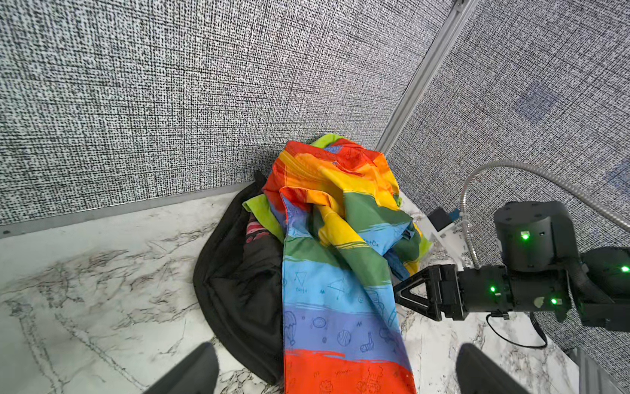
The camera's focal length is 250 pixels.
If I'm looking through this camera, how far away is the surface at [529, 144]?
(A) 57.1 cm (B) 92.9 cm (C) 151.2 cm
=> (A) 57.1 cm
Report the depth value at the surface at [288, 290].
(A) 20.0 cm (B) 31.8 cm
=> (B) 31.8 cm
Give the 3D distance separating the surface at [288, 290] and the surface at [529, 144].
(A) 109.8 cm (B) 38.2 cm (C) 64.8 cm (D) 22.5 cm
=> (C) 64.8 cm
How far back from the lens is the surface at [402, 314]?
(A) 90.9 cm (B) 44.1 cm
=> (B) 44.1 cm
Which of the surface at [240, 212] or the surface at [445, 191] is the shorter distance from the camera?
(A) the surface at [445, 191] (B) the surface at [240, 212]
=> (B) the surface at [240, 212]
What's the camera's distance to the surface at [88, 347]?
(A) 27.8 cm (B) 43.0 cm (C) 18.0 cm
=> (A) 27.8 cm
